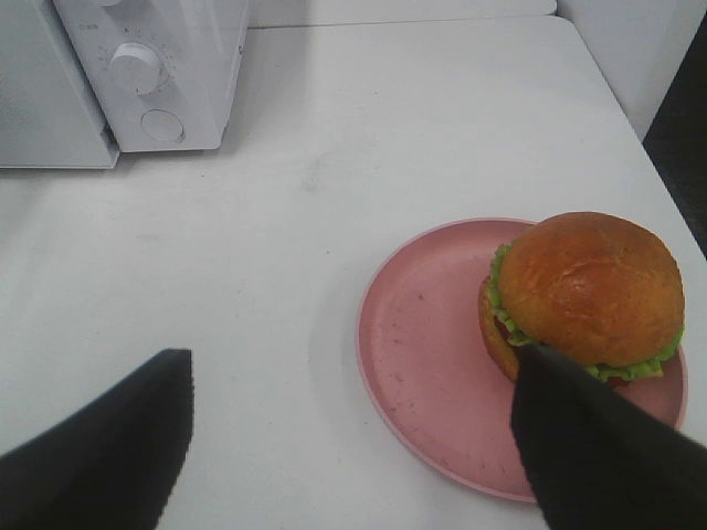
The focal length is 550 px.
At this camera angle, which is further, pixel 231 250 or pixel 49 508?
pixel 231 250

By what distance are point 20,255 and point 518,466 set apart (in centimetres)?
41.5

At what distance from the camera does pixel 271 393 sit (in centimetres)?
37.3

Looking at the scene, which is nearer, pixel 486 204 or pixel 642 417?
pixel 642 417

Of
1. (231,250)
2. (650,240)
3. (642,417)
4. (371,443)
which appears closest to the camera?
(642,417)

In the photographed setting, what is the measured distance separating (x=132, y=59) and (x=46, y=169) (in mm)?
176

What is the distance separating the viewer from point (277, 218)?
0.478m

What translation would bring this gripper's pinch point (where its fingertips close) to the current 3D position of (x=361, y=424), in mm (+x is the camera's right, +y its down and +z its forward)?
(5, 85, 236)

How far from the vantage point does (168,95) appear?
18.51 inches

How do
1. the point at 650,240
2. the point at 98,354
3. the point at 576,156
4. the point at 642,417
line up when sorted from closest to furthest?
the point at 642,417
the point at 650,240
the point at 98,354
the point at 576,156

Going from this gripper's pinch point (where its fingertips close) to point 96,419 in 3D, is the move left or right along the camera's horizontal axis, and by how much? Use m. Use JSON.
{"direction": "left", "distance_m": 0.040}

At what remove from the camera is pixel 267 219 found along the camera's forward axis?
0.477 m

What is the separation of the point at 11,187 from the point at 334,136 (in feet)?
0.995

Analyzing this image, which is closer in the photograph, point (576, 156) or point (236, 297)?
point (236, 297)

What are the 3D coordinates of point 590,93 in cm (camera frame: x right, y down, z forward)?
(24.5, -15.7, 57.7)

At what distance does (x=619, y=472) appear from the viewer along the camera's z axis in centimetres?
8.0

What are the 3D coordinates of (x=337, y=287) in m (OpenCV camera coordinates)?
(-0.013, 0.033, 0.427)

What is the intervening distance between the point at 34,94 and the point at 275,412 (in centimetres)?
33.7

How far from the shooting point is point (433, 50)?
639 mm

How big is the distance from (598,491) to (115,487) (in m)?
0.074

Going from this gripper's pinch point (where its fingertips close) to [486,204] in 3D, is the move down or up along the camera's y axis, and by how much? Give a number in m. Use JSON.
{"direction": "up", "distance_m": 0.066}

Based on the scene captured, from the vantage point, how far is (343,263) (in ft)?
1.453

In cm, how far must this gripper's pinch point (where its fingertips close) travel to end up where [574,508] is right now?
4.7

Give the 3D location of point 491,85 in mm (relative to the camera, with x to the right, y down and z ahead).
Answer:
(147, -170, 592)

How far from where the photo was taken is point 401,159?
0.521 metres

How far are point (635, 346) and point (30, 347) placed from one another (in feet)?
1.311

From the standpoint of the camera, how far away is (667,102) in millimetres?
585
